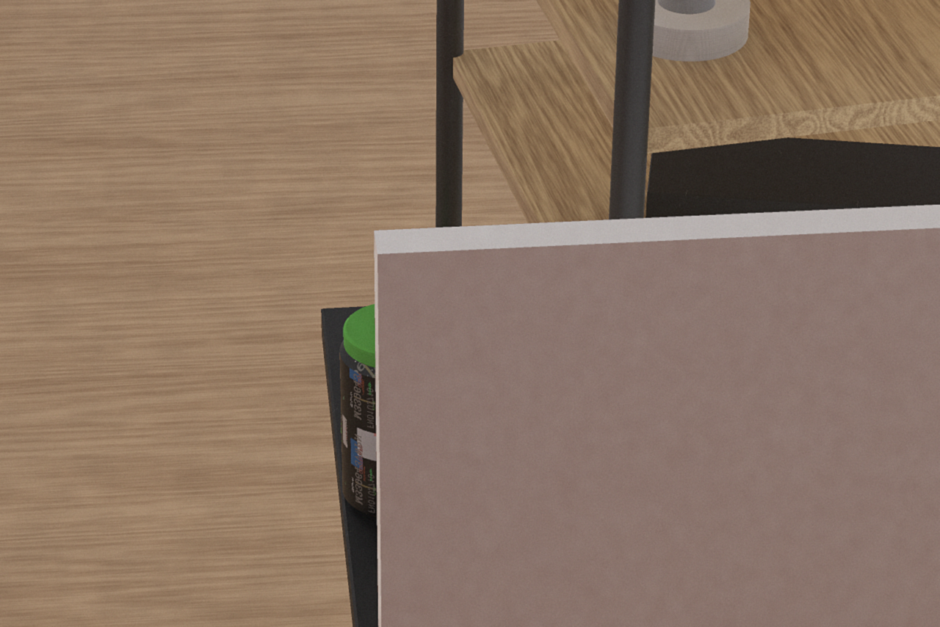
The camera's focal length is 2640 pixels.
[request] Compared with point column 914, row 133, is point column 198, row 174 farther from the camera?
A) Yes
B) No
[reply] A
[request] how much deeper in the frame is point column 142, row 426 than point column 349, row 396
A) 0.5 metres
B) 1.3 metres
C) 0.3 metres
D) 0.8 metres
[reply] B
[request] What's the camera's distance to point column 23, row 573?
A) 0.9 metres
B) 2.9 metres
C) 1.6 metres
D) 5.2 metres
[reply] B
